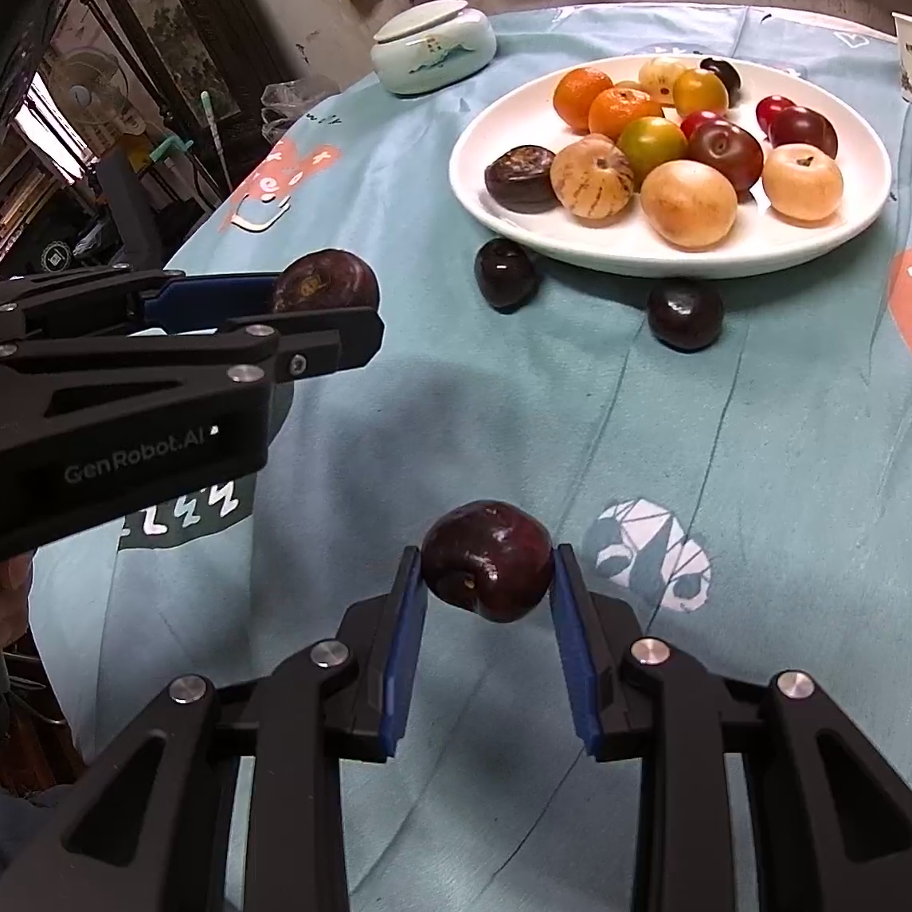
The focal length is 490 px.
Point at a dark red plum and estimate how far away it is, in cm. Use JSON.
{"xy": [488, 560], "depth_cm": 11.3}
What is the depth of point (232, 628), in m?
0.189
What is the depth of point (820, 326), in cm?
17.0
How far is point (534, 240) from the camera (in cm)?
19.3
